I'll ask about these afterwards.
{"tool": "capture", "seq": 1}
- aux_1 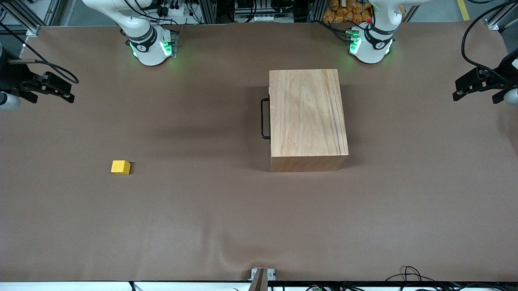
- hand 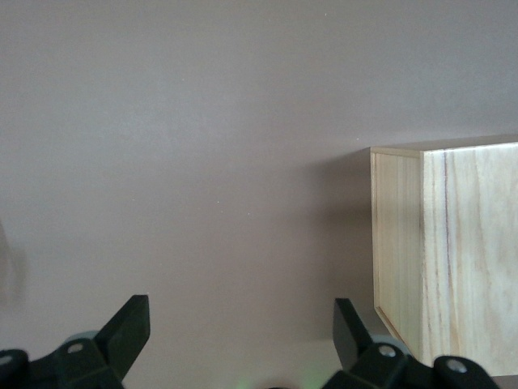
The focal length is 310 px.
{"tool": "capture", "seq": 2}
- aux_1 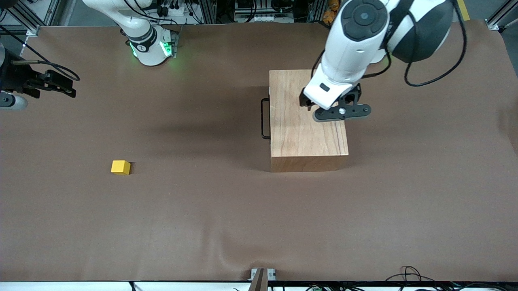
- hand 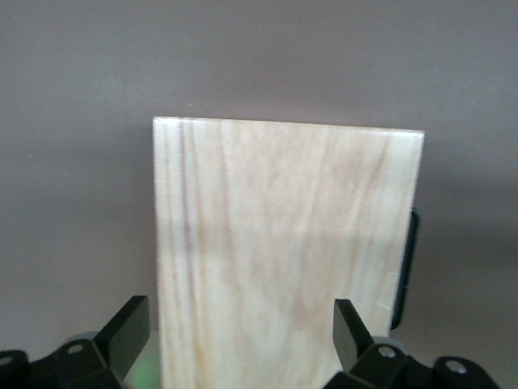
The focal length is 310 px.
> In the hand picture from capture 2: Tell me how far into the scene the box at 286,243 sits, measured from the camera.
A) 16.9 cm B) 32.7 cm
B
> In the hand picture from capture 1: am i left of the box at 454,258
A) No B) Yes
B
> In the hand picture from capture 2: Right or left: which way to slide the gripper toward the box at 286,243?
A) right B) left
A
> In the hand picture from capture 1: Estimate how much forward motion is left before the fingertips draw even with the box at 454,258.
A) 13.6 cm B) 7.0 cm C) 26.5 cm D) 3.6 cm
C
